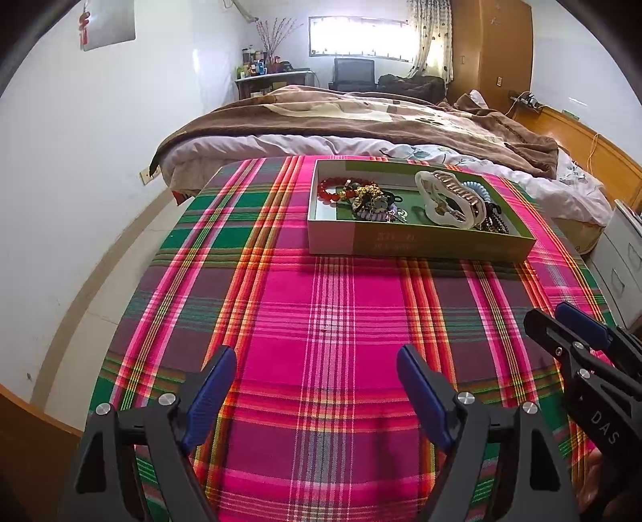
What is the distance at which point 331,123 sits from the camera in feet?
2.297

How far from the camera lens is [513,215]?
22.1 centimetres

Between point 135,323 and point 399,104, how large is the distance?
1906 millimetres

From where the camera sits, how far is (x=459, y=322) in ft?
0.550

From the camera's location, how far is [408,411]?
12.7 cm

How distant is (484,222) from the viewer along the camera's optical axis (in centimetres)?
22.5

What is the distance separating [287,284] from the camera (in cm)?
19.8

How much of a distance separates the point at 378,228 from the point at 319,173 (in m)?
0.154

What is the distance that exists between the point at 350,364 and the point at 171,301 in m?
0.156

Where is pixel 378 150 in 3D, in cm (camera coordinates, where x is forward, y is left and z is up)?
(57.3, -16.0, 34.4)

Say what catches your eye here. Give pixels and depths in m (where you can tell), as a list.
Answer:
- red bead bracelet [330,188]
- white drawer cabinet [621,257]
- shallow green box [421,243]: 0.202 m
- brown blanket [361,117]: 0.810 m
- plaid tablecloth [321,321]: 0.174 m
- pale blue coil tie [477,188]

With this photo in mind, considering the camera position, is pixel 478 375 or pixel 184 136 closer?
pixel 478 375

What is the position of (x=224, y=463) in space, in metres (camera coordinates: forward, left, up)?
(0.106, 0.054, -0.105)

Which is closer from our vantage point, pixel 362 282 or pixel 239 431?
pixel 239 431

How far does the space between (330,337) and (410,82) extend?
2652 millimetres

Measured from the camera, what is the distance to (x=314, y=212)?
0.246 m

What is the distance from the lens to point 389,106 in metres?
1.010

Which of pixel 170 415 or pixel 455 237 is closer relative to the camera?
pixel 170 415
